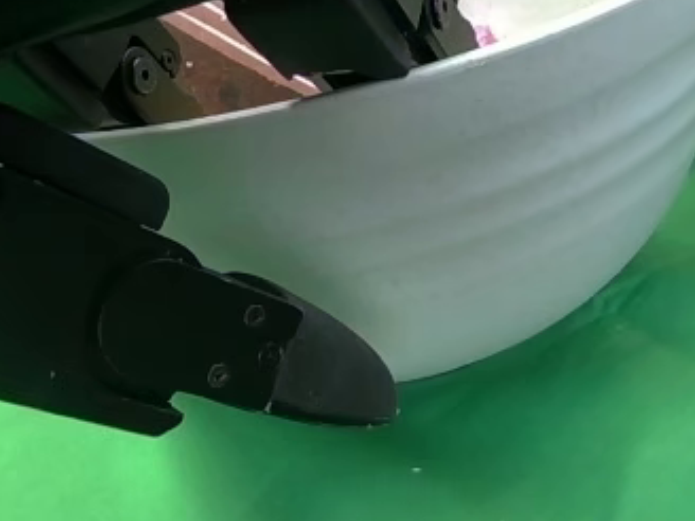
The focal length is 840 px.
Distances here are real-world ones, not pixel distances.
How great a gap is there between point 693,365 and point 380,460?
0.248 ft

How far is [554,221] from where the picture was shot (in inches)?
6.23

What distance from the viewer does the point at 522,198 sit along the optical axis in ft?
0.495

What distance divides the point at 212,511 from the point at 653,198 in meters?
0.120

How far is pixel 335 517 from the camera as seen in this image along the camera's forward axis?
18.3cm

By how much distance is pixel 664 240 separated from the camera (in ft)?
0.786

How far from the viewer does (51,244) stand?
0.331ft

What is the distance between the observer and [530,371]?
207 mm

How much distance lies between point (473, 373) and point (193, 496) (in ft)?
0.242

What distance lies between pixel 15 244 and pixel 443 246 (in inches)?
3.22

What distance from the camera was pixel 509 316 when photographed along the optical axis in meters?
0.177

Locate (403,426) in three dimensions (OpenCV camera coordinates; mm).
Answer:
(13, 39, 202)

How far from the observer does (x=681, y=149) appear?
174mm

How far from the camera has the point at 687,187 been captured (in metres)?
0.259

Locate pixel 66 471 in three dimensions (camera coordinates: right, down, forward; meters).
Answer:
(-0.072, 0.054, 0.219)

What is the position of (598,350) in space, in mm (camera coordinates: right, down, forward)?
(62, 22, 208)
